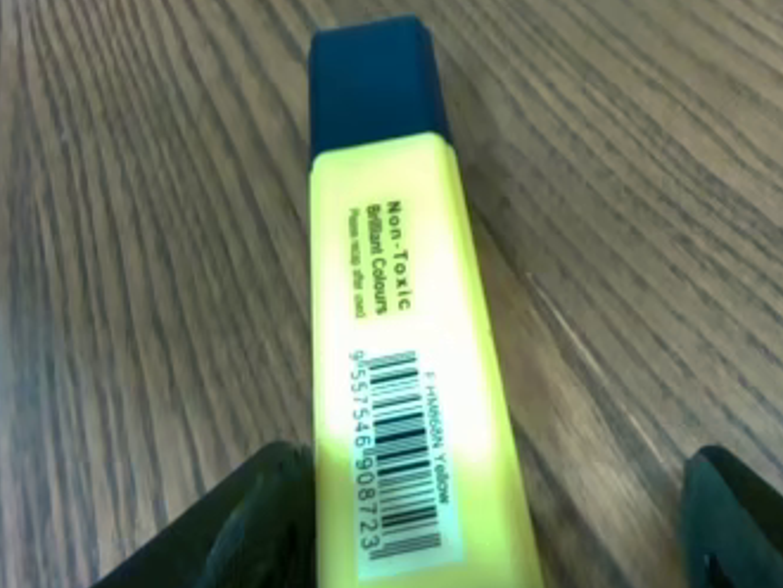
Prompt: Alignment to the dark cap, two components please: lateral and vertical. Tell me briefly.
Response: I'd say 0.9 inches left and 1.3 inches up.

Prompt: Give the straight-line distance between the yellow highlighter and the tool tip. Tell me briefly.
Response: approx 0.6 inches

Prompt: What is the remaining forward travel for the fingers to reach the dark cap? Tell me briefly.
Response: Around 2.4 inches forward.

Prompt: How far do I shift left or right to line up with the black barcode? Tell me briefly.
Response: Just about 0.5 inches left.

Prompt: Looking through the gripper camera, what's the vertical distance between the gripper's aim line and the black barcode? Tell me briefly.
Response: Estimate: 0.2 inches up.

